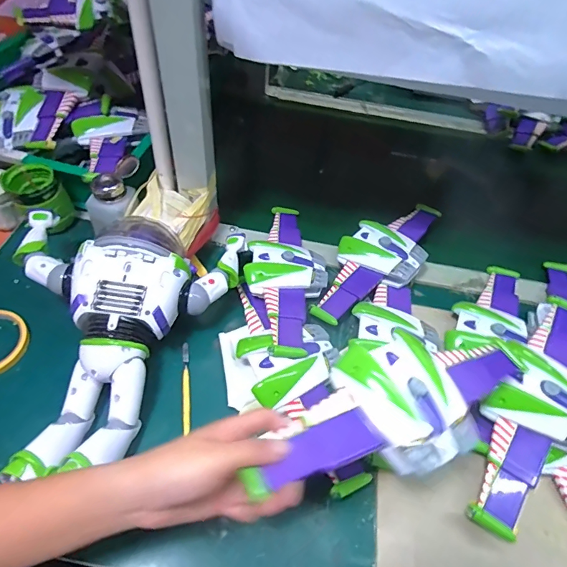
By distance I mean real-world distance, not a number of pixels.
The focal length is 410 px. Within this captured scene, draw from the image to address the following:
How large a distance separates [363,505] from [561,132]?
0.851m

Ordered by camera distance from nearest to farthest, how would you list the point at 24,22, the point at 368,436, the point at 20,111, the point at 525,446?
the point at 368,436, the point at 525,446, the point at 20,111, the point at 24,22

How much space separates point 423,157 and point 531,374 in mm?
732

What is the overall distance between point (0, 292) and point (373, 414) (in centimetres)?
47.7

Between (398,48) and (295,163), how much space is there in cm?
67.0

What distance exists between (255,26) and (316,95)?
0.545 m

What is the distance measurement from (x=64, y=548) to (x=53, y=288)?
27.5 cm

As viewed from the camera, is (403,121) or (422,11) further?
(403,121)

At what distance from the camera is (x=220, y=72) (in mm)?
803

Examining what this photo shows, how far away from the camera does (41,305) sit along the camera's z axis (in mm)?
513

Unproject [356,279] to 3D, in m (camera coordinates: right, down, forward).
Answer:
(0.098, -0.005, 0.543)

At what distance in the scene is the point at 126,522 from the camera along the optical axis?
0.876 feet

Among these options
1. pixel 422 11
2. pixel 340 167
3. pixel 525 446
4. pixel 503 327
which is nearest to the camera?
pixel 422 11

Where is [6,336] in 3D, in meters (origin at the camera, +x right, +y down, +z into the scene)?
(-0.328, 0.063, 0.483)

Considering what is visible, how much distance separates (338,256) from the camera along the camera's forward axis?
1.890ft

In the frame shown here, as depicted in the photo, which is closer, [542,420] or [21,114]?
[542,420]

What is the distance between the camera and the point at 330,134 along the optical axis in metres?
1.009

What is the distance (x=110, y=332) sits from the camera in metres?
0.416

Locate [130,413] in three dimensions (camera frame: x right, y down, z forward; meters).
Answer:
(-0.153, 0.130, 0.409)

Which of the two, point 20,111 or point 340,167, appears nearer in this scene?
point 20,111

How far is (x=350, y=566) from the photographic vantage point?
377 mm

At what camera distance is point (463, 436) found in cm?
32.2

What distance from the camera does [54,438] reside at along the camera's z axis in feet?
1.253
